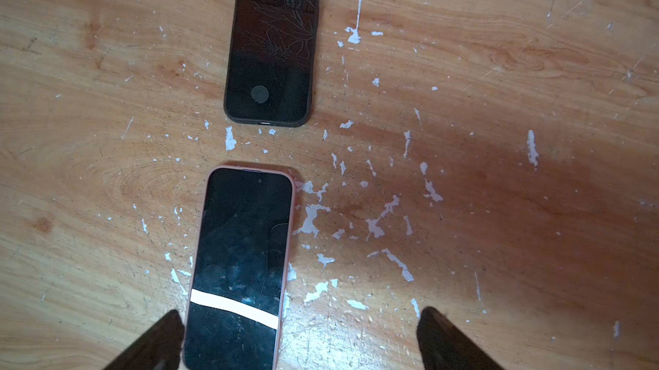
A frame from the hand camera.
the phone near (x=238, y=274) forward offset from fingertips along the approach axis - 8.1 centimeters.
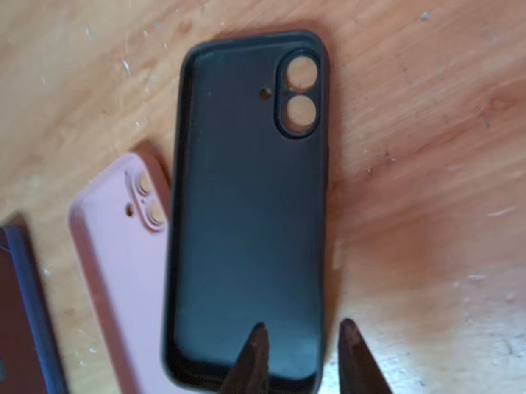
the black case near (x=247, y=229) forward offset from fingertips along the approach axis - 4.9 centimeters.
